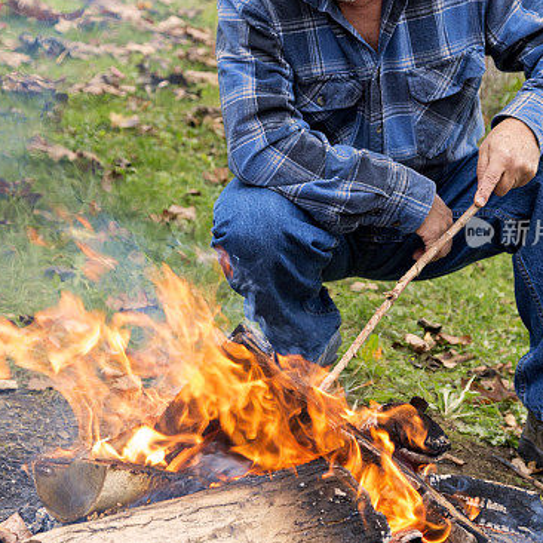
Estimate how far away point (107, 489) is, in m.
2.281
